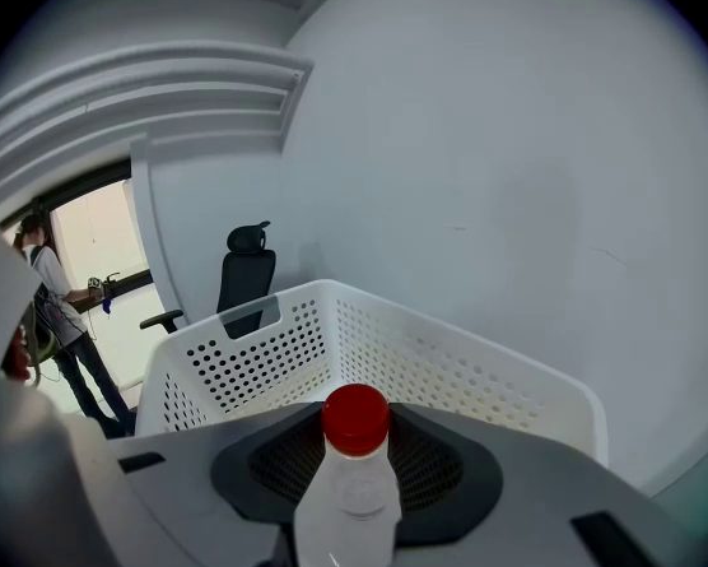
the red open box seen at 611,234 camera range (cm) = not in frame
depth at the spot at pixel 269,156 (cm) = 124
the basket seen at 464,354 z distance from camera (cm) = 16
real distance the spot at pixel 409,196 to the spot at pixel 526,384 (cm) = 69
